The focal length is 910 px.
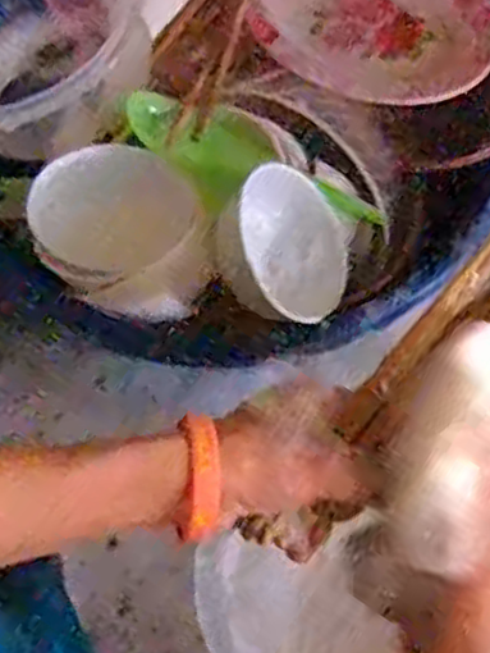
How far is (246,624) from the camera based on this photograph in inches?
25.01

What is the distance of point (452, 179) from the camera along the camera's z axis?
25.93 inches

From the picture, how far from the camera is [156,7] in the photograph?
2.367ft

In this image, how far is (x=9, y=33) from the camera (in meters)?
0.720

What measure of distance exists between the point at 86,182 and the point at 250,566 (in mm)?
290

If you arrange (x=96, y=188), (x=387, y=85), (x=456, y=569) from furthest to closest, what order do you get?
(x=387, y=85) → (x=96, y=188) → (x=456, y=569)

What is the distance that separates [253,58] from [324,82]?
0.057m

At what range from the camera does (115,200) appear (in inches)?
24.93

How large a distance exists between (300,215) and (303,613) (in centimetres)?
28.0

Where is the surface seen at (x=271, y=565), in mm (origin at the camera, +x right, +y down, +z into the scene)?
(20, 170, 649)

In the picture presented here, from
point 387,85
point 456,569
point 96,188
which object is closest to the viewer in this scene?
point 456,569

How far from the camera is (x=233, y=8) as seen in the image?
0.725 meters

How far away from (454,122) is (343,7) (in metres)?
0.137

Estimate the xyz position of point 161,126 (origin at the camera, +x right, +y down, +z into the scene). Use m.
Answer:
(-0.059, -0.144, 0.663)

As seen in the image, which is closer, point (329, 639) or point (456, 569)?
point (456, 569)

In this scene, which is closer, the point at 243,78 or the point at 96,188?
the point at 96,188

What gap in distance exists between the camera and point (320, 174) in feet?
2.241

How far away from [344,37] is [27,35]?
24.6cm

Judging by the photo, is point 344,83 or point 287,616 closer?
point 287,616

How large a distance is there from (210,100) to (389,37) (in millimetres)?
149

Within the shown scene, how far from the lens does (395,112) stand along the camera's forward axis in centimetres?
68.5

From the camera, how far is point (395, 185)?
2.208 ft

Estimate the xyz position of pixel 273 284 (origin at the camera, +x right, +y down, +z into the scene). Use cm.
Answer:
(2.1, -3.0, 66.1)
